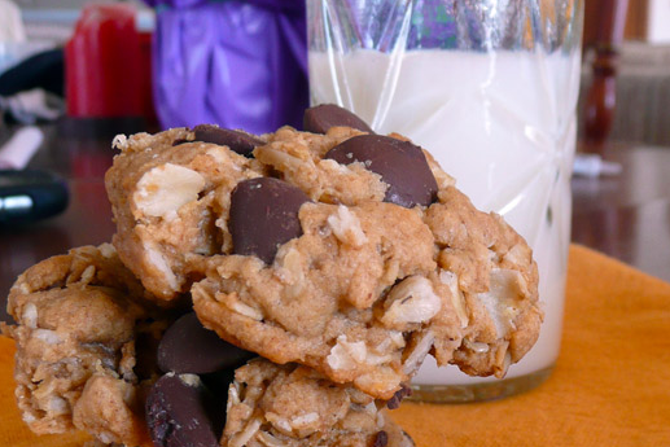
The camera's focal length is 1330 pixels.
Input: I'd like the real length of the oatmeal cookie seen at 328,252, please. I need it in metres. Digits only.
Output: 0.075
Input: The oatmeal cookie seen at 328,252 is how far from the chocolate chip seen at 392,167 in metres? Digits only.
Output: 0.023
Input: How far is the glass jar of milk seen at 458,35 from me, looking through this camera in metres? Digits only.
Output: 0.308
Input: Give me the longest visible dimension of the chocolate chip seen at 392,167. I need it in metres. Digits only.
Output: 0.018
